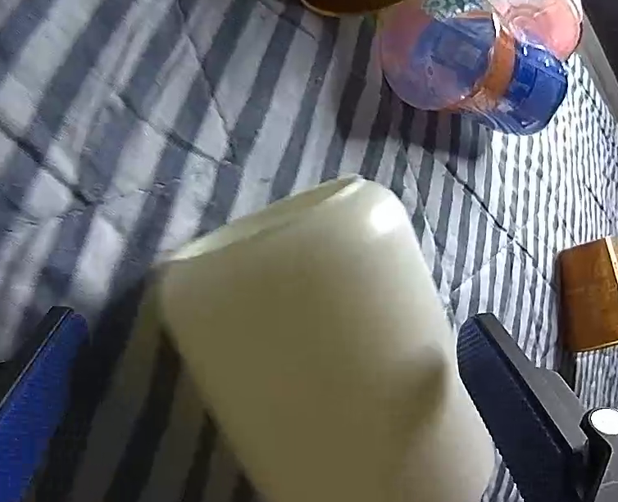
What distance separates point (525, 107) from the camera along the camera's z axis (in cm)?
25.4

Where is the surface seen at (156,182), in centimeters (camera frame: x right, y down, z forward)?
(-4.6, -2.0, 14.8)

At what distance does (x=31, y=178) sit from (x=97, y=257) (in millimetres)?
29

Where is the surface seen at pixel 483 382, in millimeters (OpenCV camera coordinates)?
(40, 31, 108)

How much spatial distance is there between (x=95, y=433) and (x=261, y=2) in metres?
0.17

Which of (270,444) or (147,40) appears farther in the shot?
(147,40)

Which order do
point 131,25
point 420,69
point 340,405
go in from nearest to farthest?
point 340,405 → point 131,25 → point 420,69

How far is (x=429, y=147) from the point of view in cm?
26.0

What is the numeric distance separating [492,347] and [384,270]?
0.03 metres

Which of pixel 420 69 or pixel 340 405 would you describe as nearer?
pixel 340 405

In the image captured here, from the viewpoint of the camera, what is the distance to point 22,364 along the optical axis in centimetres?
8.9

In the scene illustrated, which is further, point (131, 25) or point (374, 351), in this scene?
point (131, 25)

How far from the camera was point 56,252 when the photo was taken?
0.12 metres

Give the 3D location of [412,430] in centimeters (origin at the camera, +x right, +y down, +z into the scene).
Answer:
(2.6, 4.6, 12.1)

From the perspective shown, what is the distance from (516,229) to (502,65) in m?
0.15

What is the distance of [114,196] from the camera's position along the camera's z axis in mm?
138

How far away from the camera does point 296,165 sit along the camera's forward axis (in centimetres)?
19.0

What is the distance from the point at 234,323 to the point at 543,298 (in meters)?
0.31

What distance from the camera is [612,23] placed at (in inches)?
24.52

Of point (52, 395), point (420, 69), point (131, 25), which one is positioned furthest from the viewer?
point (420, 69)

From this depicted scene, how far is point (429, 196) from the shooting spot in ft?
0.83

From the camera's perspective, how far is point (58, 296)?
0.12 metres

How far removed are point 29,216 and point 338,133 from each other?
0.431 feet
